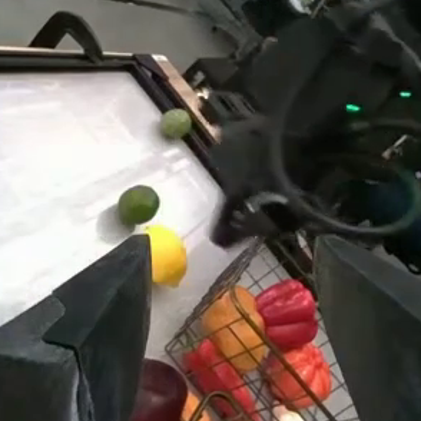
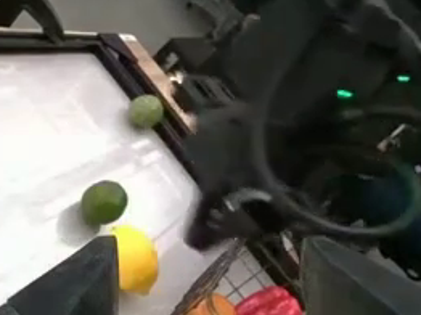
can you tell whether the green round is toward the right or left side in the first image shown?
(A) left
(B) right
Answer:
(A)
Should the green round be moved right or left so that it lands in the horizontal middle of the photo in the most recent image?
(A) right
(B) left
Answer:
(A)
